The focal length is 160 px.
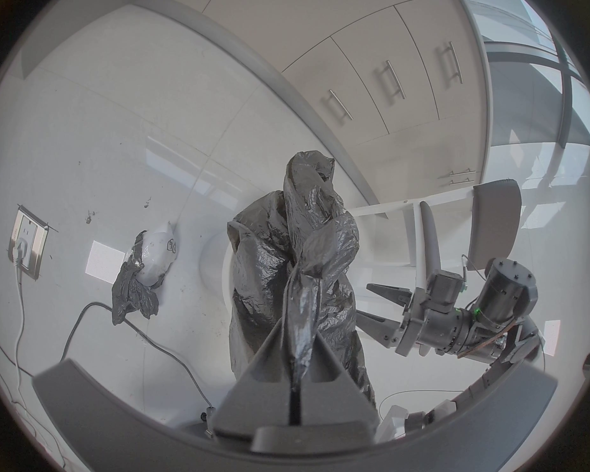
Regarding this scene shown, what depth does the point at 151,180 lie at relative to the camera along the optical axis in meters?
0.28

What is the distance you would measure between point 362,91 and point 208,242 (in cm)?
70.8

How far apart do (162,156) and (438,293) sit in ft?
1.84

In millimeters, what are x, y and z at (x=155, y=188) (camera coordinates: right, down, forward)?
(-311, -106, 289)

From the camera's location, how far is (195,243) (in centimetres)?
35.6

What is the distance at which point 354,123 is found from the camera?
58.3 centimetres

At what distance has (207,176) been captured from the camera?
1.246ft

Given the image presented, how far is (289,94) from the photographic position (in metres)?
0.55

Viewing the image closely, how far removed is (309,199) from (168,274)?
372mm

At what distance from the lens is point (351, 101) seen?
0.49 metres

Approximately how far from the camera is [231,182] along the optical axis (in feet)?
1.41

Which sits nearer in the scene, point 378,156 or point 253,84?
point 253,84

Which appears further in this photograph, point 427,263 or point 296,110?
point 296,110

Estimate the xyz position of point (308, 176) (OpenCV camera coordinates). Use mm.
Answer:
(9, -42, 110)

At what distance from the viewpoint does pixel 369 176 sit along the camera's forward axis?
0.87 metres

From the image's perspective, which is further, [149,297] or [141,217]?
[141,217]

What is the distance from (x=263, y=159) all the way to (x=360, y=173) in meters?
0.62

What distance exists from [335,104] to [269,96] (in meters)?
0.27

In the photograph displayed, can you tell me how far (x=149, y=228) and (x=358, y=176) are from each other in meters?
1.01

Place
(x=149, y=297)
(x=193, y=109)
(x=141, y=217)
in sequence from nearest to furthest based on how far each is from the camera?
1. (x=149, y=297)
2. (x=141, y=217)
3. (x=193, y=109)

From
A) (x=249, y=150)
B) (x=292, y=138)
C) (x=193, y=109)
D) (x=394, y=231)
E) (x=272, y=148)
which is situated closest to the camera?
(x=193, y=109)

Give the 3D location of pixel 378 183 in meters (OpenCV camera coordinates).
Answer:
(0.500, -0.313, 0.898)

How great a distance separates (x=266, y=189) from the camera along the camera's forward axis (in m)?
0.52
